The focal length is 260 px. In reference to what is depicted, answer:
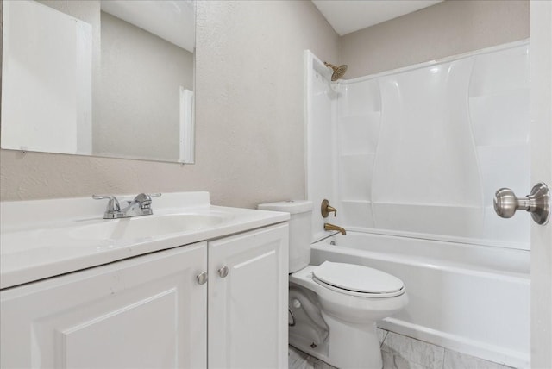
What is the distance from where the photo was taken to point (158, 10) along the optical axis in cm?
112

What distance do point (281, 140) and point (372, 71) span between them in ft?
4.49

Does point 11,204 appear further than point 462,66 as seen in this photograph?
No

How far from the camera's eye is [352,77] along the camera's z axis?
259 centimetres

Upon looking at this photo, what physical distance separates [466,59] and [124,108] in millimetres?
2442

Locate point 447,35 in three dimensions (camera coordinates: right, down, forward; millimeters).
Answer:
(1425, -1238, 2148)

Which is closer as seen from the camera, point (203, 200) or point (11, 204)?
point (11, 204)

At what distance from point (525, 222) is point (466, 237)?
1.22ft

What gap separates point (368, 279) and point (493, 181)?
140 centimetres

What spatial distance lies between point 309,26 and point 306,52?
0.84 ft

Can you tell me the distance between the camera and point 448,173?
6.91ft

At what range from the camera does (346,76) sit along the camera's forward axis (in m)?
2.62

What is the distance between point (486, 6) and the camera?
78.2 inches

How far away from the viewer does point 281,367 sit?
0.96 meters

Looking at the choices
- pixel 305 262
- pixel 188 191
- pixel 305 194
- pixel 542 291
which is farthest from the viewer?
pixel 305 194

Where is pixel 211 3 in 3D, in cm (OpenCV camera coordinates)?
(-32, -91, 129)

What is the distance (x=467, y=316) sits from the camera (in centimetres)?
147

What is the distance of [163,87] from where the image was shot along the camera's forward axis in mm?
1126

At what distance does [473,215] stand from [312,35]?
193cm

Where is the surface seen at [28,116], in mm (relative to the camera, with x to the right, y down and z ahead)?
(-738, -201, 768)

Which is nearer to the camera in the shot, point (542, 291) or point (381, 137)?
point (542, 291)

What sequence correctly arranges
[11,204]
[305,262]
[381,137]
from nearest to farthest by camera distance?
[11,204] → [305,262] → [381,137]

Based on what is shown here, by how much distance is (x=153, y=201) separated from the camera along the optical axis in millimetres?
1034
